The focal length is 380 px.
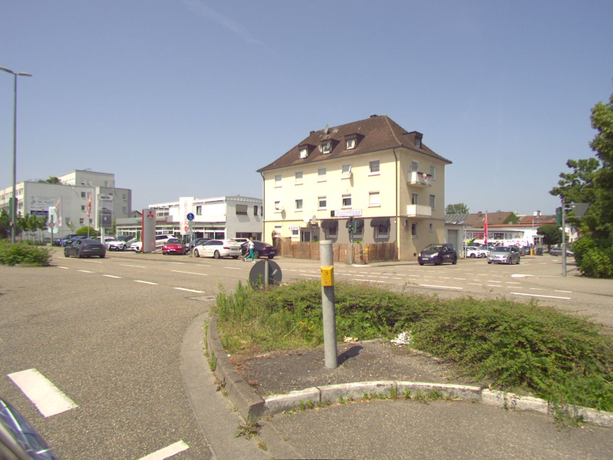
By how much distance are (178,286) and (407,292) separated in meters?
7.25

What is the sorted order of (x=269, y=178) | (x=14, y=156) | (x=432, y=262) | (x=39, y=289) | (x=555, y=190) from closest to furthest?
(x=39, y=289), (x=14, y=156), (x=432, y=262), (x=555, y=190), (x=269, y=178)

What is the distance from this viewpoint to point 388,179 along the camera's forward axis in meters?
33.6

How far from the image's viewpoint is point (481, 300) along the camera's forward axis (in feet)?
34.1

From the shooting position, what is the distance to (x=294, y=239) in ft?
137

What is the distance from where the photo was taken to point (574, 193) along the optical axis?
34328mm

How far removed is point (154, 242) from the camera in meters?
38.6

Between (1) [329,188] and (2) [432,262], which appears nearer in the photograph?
(2) [432,262]

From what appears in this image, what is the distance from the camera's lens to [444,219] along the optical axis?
128 feet

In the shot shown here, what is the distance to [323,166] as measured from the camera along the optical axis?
39019mm

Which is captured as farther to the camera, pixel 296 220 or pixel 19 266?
pixel 296 220

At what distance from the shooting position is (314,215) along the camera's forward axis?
1566 inches

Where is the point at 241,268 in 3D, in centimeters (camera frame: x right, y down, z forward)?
(-381, 225, 2283)

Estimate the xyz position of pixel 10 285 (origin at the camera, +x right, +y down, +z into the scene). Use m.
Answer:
(-9.11, 1.64, 12.02)

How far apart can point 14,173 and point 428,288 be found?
2233 cm

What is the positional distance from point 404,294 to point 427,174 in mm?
27559

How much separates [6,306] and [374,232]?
1146 inches

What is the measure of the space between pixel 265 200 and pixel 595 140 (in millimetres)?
34408

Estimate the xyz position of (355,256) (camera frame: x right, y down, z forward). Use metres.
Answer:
(3.85, 2.01, 29.83)

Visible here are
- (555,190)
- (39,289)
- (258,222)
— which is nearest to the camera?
(39,289)

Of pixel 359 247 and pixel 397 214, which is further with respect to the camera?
pixel 397 214

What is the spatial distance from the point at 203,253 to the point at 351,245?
38.5 feet

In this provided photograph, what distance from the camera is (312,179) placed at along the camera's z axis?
40.2 metres
